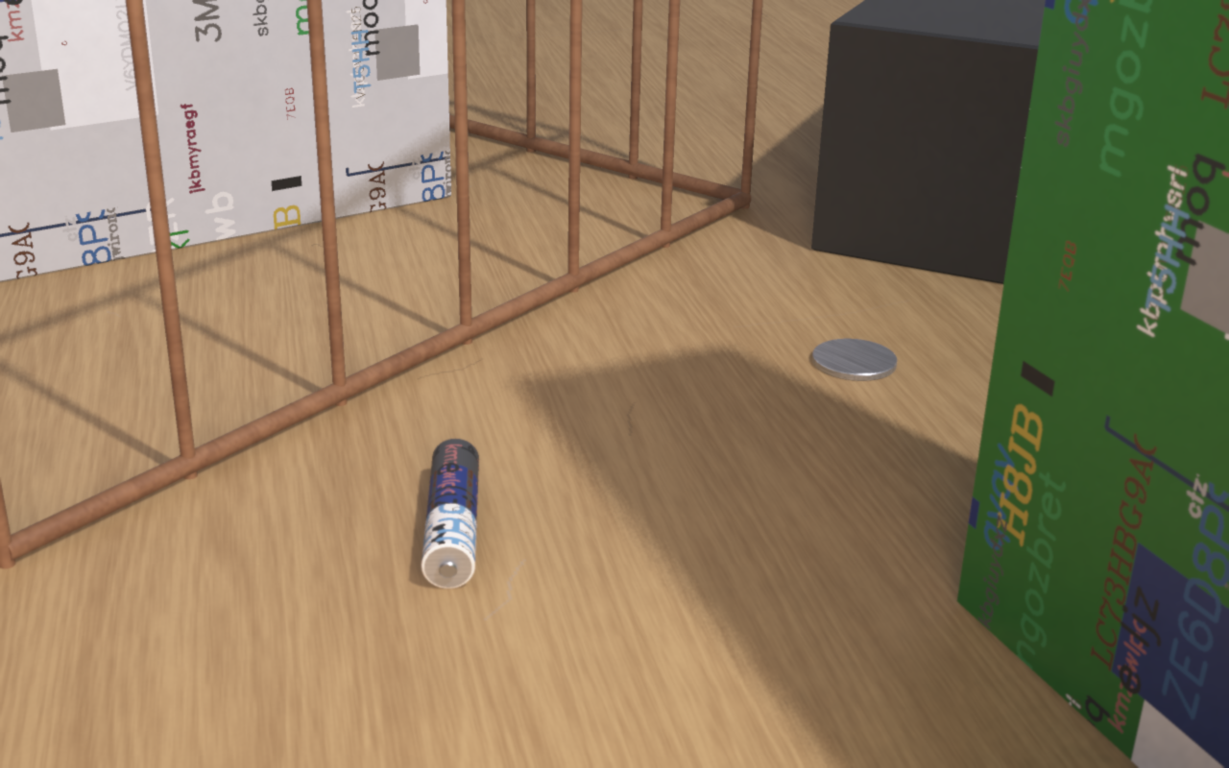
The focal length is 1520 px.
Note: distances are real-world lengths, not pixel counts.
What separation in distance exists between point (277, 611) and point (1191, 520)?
0.167 metres

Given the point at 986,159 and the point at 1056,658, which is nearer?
the point at 1056,658

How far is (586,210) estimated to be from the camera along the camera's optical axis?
50.0 cm

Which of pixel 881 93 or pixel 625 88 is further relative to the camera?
pixel 625 88

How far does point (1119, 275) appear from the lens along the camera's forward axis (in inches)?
9.57

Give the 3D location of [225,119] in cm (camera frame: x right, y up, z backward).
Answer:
(-11.6, 7.9, -45.4)

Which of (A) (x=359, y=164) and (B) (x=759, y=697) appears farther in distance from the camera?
(A) (x=359, y=164)

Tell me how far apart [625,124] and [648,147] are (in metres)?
0.030

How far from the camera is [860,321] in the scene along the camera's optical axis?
0.425 metres

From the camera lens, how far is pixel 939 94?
43.6cm

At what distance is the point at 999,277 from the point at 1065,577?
0.197 metres

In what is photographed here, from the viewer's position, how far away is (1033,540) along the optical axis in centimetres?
27.5

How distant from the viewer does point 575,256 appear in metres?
0.434

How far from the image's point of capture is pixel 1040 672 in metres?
0.280

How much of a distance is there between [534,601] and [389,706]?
0.041 metres

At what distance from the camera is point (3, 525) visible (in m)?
0.302

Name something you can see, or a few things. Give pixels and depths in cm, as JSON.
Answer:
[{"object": "battery", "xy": [451, 515], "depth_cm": 30.8}]

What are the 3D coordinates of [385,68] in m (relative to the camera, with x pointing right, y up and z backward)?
(-0.072, 0.099, -0.477)
